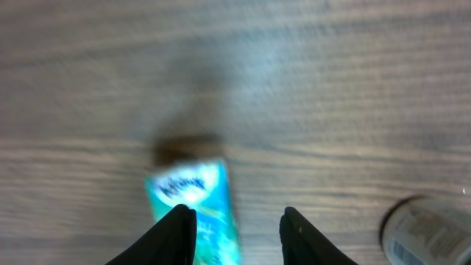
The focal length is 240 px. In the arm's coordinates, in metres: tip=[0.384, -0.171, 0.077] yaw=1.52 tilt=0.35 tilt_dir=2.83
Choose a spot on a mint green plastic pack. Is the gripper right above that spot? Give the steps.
Mint green plastic pack: at (192, 185)
Where the gripper would land: (224, 169)
Offset right in the image: about -0.022 m
Offset up in the image: about -0.009 m
Image right, in the arm's axes = (cos(yaw), sin(yaw)) = (cos(1.52), sin(1.52)) = (0.051, 0.999)
Image up, in the arm's axes = (-sin(yaw), cos(yaw)) = (-0.999, 0.051)
Move = offset right * image right + offset up * image up = -0.022 * (0.051, 0.999) + (-0.009) * (-0.999, 0.051) = (0.008, -0.022) m
Goal = tip + move = (0.384, -0.171) + (0.008, -0.022) = (0.392, -0.193) m
Length of the move = sqrt(0.008^2 + (-0.022)^2) = 0.023 m
Lined up (within 0.02 m)? 0.023 >= 0.02, so no
